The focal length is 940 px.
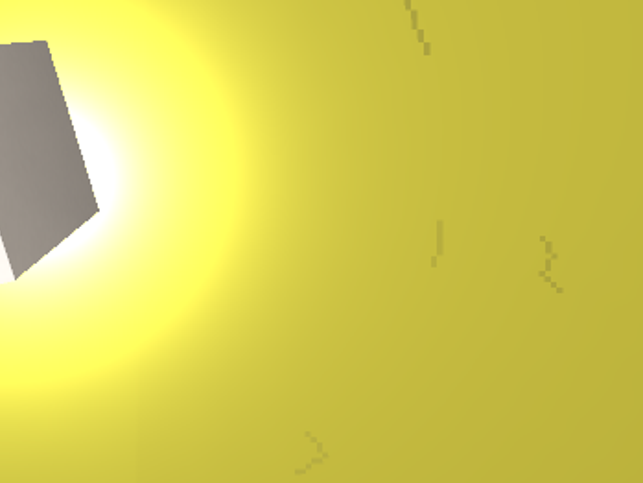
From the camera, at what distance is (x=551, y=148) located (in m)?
0.102

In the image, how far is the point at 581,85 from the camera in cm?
10.1

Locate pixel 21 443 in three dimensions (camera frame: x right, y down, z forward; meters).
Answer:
(-0.035, 0.024, 0.112)

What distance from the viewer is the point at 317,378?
0.358ft

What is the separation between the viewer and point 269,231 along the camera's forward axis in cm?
10.5

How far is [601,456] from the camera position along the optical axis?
11.1 cm

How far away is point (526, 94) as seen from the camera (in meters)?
0.101

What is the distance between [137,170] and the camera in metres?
0.104

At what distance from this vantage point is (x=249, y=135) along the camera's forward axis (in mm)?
103

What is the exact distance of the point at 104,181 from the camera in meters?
0.104
